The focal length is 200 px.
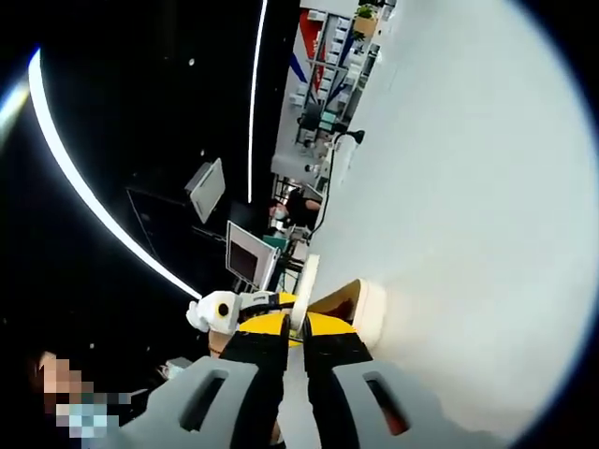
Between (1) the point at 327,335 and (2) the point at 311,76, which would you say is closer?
(1) the point at 327,335

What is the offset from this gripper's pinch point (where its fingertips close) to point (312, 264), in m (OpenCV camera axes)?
(-0.001, -0.028, 0.005)

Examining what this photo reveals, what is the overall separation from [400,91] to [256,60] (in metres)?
3.73

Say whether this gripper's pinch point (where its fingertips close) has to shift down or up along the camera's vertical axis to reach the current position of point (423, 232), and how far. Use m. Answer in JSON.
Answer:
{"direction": "up", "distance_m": 0.049}

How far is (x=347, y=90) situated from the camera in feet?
12.88

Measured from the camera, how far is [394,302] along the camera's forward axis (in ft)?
0.40

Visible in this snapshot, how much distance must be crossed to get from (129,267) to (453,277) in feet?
10.48

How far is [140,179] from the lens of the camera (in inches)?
78.48

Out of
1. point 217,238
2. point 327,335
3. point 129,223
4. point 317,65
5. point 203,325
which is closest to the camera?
point 327,335

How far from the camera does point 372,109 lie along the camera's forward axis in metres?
0.44

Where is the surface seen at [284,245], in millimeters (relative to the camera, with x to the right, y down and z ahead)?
(-128, 234, 2077)

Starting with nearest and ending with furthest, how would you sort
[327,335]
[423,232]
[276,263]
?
[327,335]
[423,232]
[276,263]

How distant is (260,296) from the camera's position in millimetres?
343

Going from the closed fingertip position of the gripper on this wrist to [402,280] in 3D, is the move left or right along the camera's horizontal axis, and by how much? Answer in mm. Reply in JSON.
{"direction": "right", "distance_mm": 65}

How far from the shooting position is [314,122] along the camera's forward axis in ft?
12.32

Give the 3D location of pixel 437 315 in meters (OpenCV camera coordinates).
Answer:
(0.073, 0.048, 0.075)

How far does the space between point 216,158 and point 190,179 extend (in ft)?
1.98

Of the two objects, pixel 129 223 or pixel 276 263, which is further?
pixel 129 223

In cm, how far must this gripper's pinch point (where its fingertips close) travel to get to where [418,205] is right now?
11.0

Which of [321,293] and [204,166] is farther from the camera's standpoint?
[204,166]

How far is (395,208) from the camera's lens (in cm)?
17.6

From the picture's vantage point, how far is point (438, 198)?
0.11 meters

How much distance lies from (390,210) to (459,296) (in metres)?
0.13

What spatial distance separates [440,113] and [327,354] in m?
0.19

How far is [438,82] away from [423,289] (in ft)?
0.64

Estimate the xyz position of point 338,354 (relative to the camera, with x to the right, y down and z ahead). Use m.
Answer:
(0.016, 0.051, 0.064)

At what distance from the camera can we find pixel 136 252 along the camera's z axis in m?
1.73
